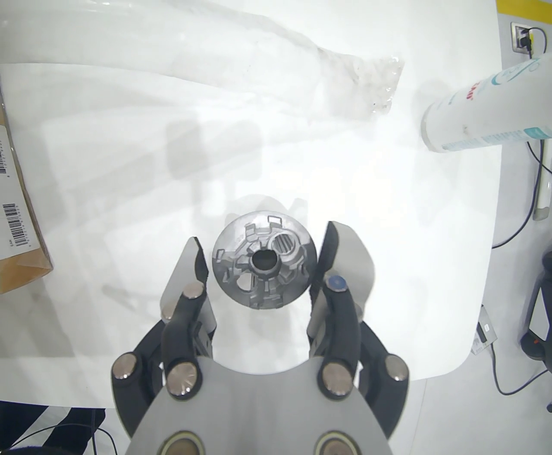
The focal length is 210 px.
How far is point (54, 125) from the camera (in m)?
0.147
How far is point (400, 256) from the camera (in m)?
0.172
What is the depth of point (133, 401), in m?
0.061
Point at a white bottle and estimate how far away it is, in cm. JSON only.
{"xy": [482, 117], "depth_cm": 10.0}
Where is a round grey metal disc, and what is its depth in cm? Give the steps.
Location: (263, 267)
Edges: (212, 260), (316, 260)
Size in the image = 316 - 212 = 104 px
True size ≈ 5.4 cm
Depth = focal length * true size / size in the image = 210 * 5.4 / 104 = 10.9 cm
